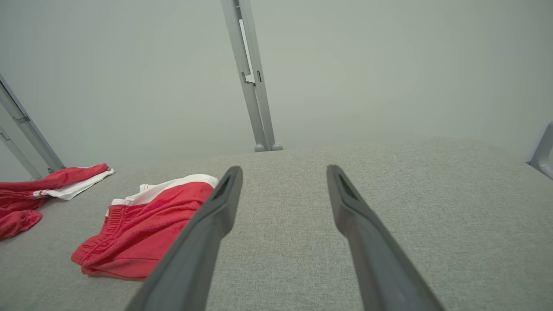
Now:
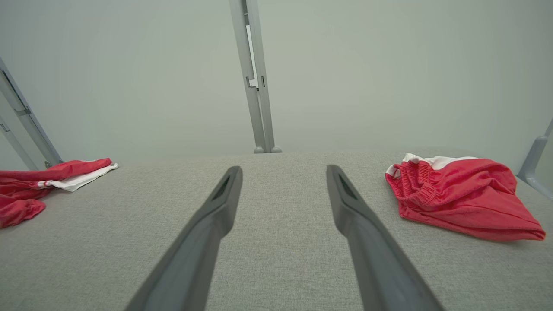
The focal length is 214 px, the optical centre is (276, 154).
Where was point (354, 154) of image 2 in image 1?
[356, 149]
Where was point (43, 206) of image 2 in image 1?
[39, 217]
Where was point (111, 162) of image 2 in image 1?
[108, 168]
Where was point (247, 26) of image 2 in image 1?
[240, 21]
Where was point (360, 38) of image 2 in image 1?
[359, 25]
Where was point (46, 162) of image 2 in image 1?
[49, 168]
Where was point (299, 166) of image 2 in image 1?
[298, 165]
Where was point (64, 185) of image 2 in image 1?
[59, 193]
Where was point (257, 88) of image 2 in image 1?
[254, 83]
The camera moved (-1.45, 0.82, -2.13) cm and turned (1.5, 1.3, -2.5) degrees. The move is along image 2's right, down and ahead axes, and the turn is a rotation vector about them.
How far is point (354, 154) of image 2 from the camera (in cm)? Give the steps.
Same point in image 1: (356, 149)
Lens distortion: small
Corrected for the turn = (356, 149) rotated by (-1.5, -1.3, 2.5) degrees = (351, 158)
Disparity in y = 158 − 154 = 4 px, too small to triangulate
Depth by eye ≈ 46.2 cm
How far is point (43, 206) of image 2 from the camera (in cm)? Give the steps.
Same point in image 1: (39, 217)
Lens distortion: too large to triangulate
Depth by eye ≈ 40.2 cm
